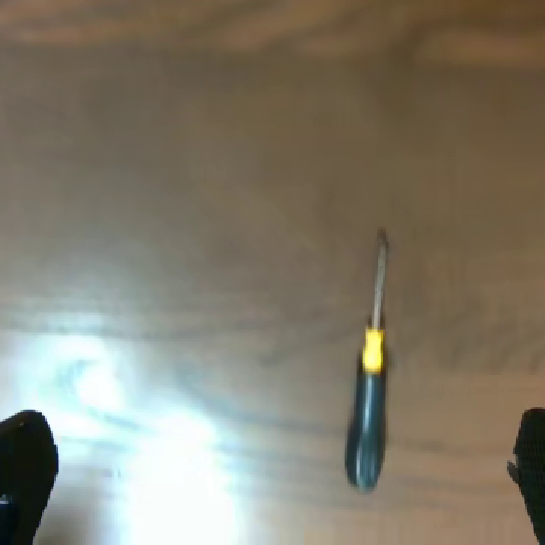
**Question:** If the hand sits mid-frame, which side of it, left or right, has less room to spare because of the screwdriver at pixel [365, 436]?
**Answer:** right

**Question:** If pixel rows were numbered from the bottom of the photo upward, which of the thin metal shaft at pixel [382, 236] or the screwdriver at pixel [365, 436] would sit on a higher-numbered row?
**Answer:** the thin metal shaft

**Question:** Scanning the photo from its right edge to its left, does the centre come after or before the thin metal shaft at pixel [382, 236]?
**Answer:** after

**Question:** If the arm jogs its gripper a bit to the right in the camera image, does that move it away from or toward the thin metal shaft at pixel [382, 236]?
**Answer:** toward

